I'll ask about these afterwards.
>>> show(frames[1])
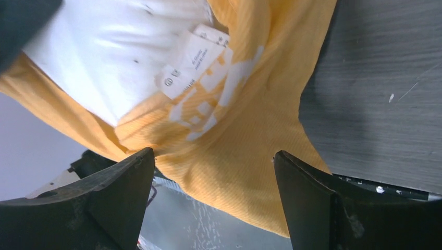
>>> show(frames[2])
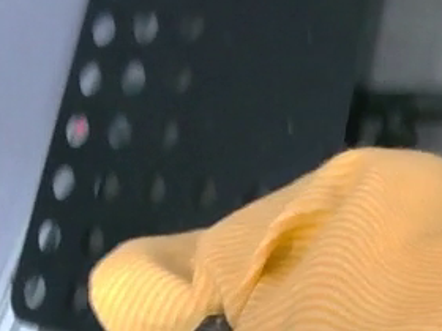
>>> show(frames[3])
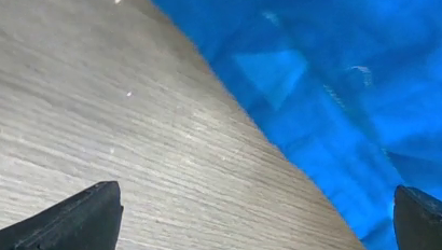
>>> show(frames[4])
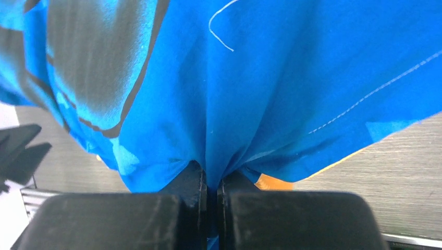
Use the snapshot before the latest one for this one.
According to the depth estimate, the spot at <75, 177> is 0.24 metres from the camera.
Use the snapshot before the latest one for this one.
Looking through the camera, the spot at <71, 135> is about 0.23 metres away.
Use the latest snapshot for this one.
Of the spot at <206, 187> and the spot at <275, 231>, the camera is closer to the spot at <275, 231>.
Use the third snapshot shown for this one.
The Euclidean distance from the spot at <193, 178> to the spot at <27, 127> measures 0.09 metres.
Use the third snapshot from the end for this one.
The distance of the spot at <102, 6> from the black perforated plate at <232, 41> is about 0.13 metres.
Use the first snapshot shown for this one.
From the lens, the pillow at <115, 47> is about 0.15 metres away.
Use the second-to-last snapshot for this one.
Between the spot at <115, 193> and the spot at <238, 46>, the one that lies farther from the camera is the spot at <238, 46>.
